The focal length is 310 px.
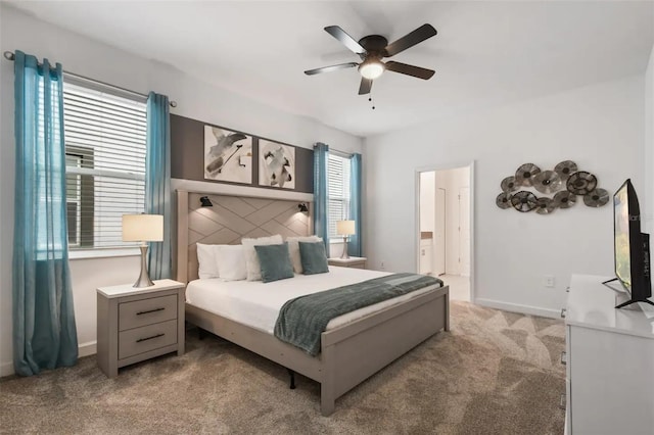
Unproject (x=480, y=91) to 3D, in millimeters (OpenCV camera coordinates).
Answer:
(1882, -1544, 3854)

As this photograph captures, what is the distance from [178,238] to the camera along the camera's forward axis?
10.7ft

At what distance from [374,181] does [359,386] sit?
405 cm

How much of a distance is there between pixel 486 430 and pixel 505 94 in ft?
12.3

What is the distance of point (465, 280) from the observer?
6535mm

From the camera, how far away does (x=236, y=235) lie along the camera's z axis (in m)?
3.81

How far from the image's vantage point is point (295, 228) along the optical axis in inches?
179

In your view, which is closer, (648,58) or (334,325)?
(334,325)

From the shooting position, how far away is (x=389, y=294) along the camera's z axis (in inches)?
104

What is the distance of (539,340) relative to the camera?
3.12 m

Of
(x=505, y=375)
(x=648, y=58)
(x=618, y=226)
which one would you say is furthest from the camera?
(x=648, y=58)

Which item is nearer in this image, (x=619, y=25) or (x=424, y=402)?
(x=424, y=402)

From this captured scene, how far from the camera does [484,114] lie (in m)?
4.48

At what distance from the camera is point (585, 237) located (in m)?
3.74

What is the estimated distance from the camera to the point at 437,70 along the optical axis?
11.0ft

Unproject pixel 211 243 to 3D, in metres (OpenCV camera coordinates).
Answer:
(-1.32, 0.30, 3.58)

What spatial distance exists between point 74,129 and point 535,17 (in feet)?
12.8

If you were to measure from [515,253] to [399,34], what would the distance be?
319cm

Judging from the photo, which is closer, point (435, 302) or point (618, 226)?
point (618, 226)

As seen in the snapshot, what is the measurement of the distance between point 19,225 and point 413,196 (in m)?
4.76

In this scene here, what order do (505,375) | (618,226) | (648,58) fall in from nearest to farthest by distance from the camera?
(618,226), (505,375), (648,58)

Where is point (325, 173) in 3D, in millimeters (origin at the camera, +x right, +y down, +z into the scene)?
(-24, -700, 4961)

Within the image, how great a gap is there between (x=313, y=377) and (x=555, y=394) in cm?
165
